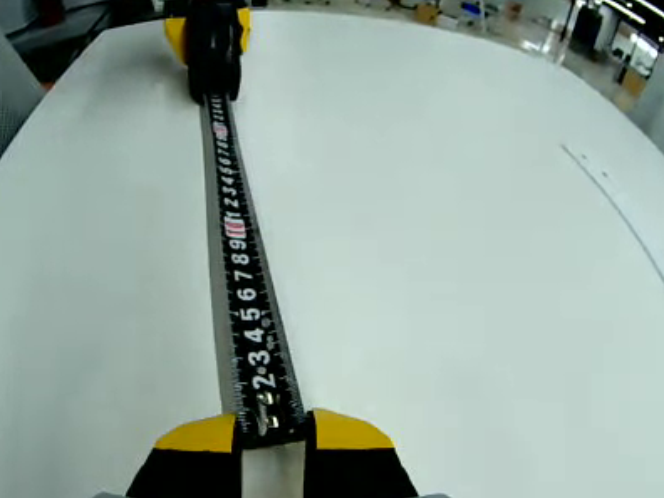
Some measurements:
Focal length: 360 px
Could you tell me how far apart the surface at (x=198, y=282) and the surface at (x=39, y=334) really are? 88 millimeters
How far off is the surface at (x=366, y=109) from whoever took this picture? 310 millimeters
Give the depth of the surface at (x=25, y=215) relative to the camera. 170 millimeters
